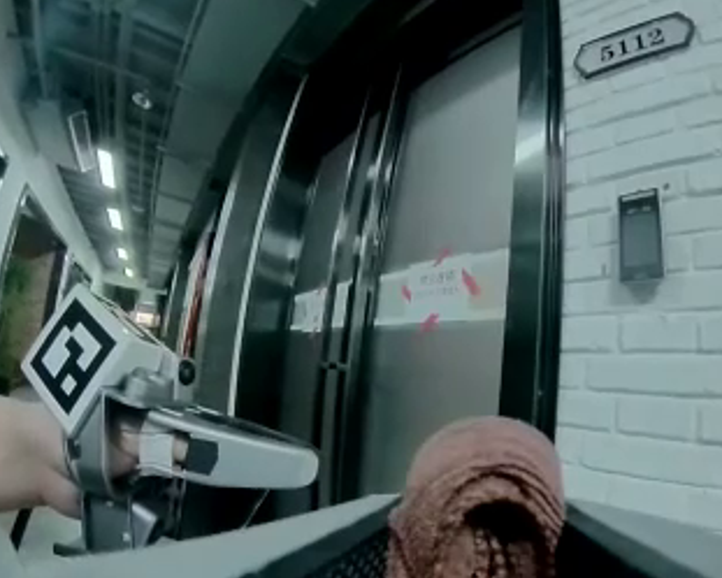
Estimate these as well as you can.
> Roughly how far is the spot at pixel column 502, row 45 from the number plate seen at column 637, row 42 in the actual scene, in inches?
approximately 30.5in
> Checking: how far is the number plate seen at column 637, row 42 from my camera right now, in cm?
approximately 49.9cm
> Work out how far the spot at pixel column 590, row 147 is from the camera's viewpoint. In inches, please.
approximately 22.0in
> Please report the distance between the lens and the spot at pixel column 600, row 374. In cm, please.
approximately 45.5cm
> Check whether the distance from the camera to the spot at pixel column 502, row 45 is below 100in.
yes
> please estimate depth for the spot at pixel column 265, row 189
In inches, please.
approximately 98.4in
